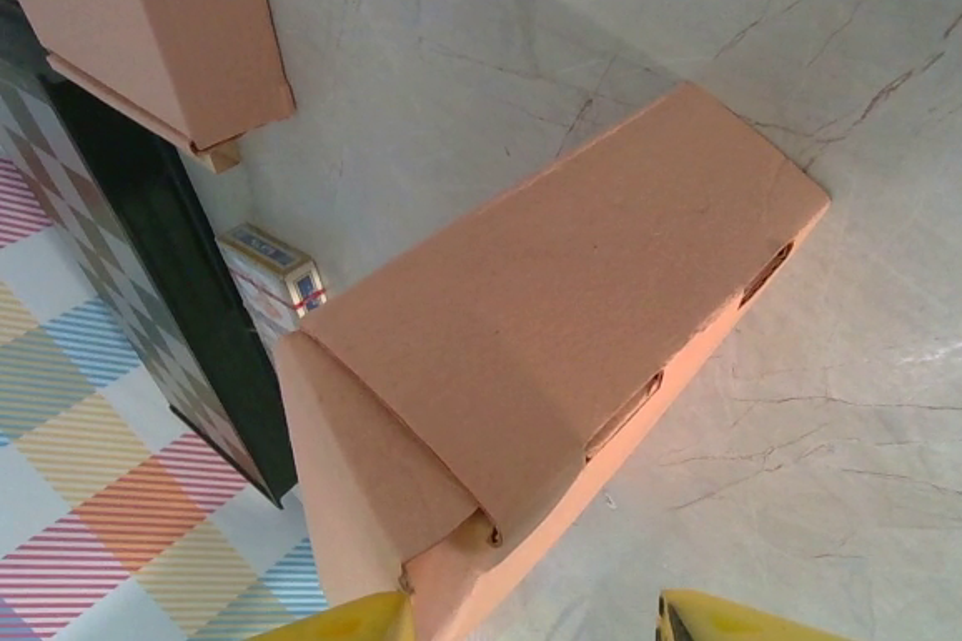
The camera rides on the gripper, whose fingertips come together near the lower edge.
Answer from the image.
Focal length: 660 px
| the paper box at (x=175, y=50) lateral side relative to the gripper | Left |
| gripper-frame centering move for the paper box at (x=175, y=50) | Left 11.2 cm, then up 7.5 cm |
